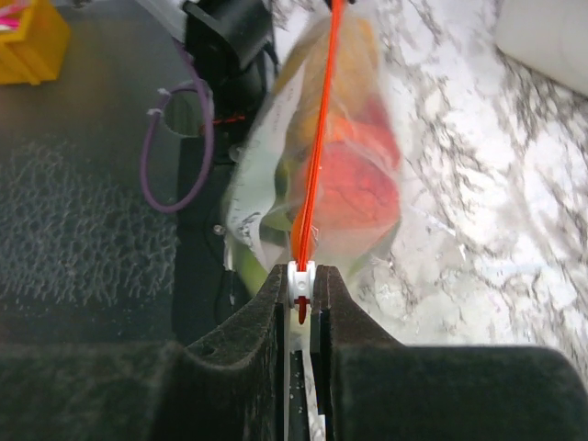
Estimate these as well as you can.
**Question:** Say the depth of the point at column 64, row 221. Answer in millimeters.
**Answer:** 482

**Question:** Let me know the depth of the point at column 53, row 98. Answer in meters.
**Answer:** 0.58

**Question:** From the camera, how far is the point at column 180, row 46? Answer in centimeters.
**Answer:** 46

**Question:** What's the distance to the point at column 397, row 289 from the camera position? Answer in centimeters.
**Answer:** 39

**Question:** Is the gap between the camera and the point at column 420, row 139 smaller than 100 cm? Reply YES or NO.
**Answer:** YES

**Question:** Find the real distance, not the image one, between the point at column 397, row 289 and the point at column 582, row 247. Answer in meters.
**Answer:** 0.20

